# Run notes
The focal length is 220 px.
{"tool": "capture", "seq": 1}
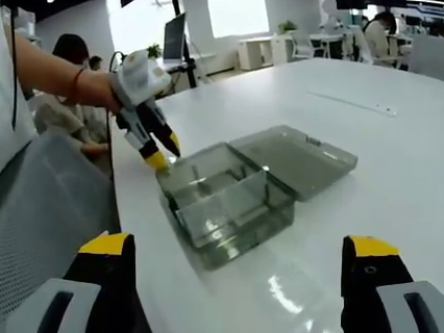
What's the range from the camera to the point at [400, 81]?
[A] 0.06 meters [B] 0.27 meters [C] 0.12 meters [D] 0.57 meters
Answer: [D] 0.57 meters
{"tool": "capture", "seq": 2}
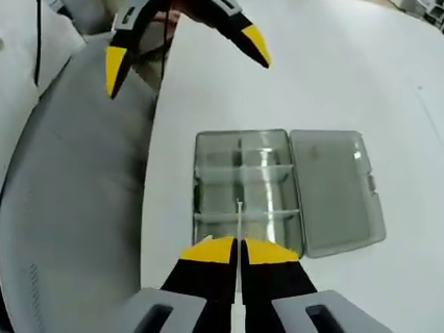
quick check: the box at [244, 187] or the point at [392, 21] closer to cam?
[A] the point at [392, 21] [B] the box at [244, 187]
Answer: [B] the box at [244, 187]
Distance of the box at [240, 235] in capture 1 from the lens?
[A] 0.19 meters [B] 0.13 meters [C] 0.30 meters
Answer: [A] 0.19 meters
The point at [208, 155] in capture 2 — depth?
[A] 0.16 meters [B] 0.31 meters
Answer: [B] 0.31 meters
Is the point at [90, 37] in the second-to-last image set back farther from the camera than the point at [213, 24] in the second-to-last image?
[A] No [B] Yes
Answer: [A] No
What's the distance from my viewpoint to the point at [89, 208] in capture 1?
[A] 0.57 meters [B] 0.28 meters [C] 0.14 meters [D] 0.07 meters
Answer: [B] 0.28 meters
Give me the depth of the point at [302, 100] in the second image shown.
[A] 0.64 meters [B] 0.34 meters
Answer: [B] 0.34 meters
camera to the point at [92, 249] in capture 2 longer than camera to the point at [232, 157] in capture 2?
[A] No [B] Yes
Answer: [A] No
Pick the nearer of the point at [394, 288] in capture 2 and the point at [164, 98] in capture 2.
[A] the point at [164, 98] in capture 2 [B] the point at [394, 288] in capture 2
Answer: [B] the point at [394, 288] in capture 2
